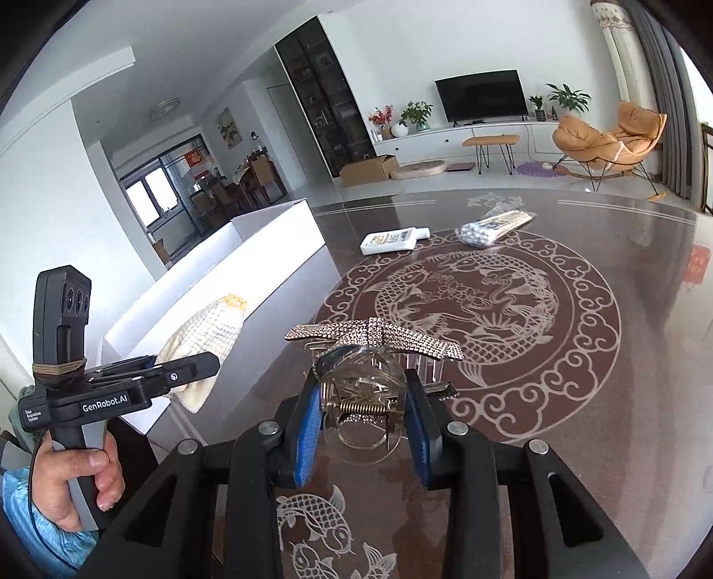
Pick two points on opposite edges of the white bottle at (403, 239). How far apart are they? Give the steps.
Physical size ≈ 11.2 cm
Endpoints: (360, 246), (429, 236)
Size in pixels = √((429 − 360)² + (246 − 236)²) = 70 px
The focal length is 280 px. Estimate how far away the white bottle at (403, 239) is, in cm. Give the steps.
Depth = focal length × physical size / size in pixels = 280 × 11.2 / 70 = 44.8 cm
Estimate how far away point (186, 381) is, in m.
0.156
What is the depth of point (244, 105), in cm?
347.6
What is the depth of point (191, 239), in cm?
490.0
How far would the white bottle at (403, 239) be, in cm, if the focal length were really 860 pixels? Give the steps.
Depth = focal length × physical size / size in pixels = 860 × 11.2 / 70 = 137.6 cm
